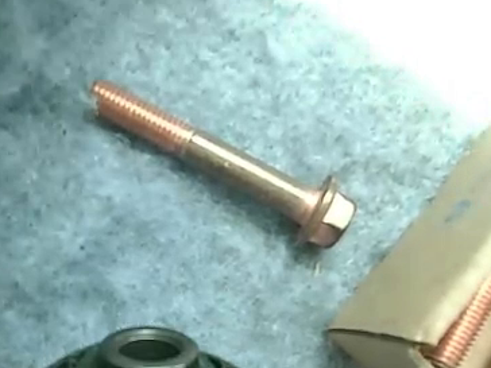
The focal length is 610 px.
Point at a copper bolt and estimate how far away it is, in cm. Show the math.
Position in the image: (321, 212)
Edge pixels: (123, 89), (345, 228)
Apparent span = sqrt((345 - 123)**2 + (228 - 89)**2) = 262 px
Physical span ~ 6.8 cm
Depth = focal length * physical span / apparent span = 610 * 6.8 / 262 = 15.8 cm
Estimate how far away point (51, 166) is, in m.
0.159
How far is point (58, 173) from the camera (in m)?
0.159
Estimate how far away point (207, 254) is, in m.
0.162
